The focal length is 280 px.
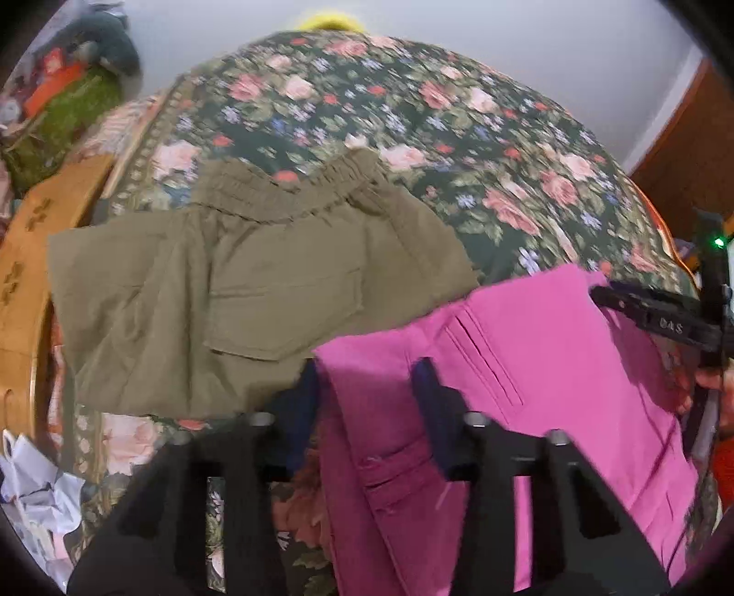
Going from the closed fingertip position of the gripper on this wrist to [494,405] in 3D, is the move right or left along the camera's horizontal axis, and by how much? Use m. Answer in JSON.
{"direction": "right", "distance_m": 0.055}

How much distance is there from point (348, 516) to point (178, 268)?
19.4cm

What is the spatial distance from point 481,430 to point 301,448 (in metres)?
0.051

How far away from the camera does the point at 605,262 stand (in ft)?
0.765

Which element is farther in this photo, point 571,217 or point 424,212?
point 571,217

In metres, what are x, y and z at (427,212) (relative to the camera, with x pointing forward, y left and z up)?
(0.157, -0.034, 0.048)

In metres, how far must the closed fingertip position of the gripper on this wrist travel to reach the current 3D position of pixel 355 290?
0.052

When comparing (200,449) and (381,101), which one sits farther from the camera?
(381,101)

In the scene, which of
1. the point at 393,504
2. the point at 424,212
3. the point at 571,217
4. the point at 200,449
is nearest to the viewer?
the point at 200,449

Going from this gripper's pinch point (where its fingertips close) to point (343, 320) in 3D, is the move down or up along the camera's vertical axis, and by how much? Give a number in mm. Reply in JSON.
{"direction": "up", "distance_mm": 21}

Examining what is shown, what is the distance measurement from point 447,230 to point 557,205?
211 mm

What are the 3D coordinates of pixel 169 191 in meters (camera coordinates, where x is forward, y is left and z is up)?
(0.204, 0.187, 0.098)

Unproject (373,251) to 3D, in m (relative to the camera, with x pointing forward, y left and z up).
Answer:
(0.175, -0.003, 0.027)

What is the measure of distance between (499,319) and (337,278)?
4.04 inches

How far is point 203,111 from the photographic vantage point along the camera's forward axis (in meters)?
0.246

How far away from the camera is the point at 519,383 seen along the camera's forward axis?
112 millimetres

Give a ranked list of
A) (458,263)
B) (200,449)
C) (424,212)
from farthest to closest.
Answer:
1. (424,212)
2. (458,263)
3. (200,449)

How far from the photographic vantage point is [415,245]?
151mm

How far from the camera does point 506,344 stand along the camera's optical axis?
0.117m

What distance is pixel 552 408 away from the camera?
0.110 m

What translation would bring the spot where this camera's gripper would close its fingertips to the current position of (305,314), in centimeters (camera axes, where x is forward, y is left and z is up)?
(4.3, 3.9, 2.3)

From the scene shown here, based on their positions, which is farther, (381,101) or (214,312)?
(381,101)

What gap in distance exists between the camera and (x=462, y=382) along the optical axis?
0.112 meters

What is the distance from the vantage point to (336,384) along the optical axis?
0.330ft

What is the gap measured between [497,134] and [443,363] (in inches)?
13.63

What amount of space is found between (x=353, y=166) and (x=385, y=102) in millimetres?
175

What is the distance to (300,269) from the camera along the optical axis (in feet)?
0.626
